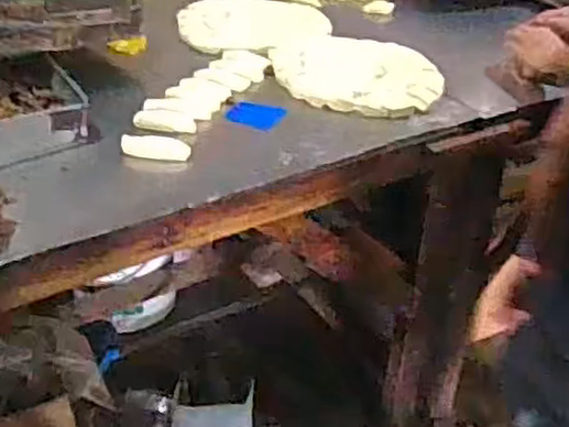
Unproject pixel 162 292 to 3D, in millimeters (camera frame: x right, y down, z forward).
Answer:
(-315, 203, 1966)

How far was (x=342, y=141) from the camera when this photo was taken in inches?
49.09

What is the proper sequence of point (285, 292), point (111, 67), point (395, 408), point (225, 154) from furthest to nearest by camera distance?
point (285, 292)
point (395, 408)
point (111, 67)
point (225, 154)

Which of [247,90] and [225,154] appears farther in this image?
[247,90]

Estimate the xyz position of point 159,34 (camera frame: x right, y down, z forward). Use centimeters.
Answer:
(-26.6, -38.0, 161.7)

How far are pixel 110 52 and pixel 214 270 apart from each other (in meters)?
0.71

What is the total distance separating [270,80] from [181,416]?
0.79 metres

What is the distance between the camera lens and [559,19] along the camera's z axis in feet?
4.92

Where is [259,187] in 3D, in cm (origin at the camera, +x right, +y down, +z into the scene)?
(-3.7, -3.8, 112.2)

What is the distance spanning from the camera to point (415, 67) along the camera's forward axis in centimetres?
141.8

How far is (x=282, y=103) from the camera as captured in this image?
133.6 cm

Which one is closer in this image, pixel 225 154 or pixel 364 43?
pixel 225 154

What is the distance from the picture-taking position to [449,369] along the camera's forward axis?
67.36 inches

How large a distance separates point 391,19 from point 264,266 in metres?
0.70

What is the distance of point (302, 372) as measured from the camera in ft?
6.28

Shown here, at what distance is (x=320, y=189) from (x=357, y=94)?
0.23 metres

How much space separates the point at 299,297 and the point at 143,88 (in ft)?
2.59

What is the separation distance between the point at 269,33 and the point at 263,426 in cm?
87.6

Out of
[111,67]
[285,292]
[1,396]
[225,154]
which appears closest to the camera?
[225,154]

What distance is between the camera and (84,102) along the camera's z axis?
1195mm

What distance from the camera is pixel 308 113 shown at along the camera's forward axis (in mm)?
1306

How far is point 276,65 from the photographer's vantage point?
1.45 metres

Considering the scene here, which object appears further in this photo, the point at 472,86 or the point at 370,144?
the point at 472,86
